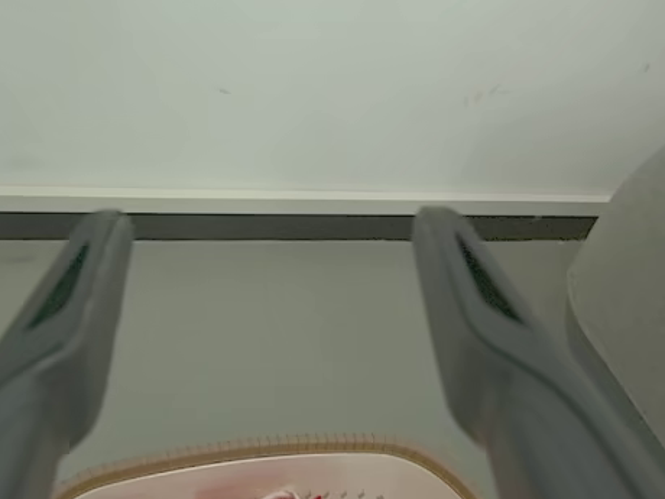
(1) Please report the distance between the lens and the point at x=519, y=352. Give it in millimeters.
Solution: 82 millimeters
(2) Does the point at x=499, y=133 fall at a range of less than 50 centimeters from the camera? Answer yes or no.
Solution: no
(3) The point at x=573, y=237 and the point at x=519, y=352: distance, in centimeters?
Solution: 96.1 centimeters
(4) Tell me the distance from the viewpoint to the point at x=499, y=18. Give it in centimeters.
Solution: 73.6 centimeters
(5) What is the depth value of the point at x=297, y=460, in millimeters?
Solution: 480 millimeters
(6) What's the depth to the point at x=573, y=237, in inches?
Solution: 39.1 inches
